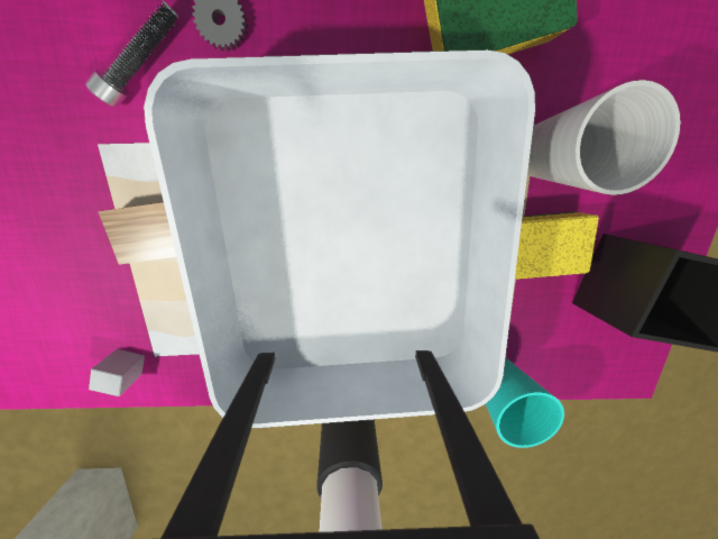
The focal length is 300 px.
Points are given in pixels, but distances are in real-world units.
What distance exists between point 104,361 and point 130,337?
0.03 meters

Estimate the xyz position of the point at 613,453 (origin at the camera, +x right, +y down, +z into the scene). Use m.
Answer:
(1.441, 1.041, 1.715)

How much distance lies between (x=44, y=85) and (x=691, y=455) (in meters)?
2.94

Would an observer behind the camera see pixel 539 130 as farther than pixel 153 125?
Yes

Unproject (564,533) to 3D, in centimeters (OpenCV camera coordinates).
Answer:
(129.8, 166.5, 190.6)

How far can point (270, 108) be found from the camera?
281mm

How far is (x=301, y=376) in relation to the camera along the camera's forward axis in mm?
350

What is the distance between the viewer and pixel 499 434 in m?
0.31

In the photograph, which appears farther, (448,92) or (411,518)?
(411,518)

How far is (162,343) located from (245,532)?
2.05m

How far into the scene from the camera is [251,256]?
1.059ft

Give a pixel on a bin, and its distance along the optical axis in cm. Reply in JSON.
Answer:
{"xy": [346, 222], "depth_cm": 31.7}

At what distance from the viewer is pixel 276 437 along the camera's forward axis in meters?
1.55

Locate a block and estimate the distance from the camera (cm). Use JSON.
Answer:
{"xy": [138, 233], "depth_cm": 28.2}

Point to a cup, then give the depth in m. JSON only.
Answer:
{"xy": [608, 139], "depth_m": 0.263}

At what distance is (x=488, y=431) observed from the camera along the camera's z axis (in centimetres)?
161.9

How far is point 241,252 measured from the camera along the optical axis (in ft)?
1.05

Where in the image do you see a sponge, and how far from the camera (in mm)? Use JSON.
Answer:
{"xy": [555, 244], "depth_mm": 307}

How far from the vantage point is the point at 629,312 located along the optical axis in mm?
295

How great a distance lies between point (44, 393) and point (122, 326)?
141 millimetres

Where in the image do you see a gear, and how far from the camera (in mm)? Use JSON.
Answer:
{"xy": [224, 32], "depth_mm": 256}

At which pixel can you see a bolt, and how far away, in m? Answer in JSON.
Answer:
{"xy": [131, 57], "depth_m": 0.252}

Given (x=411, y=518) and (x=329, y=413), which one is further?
(x=411, y=518)
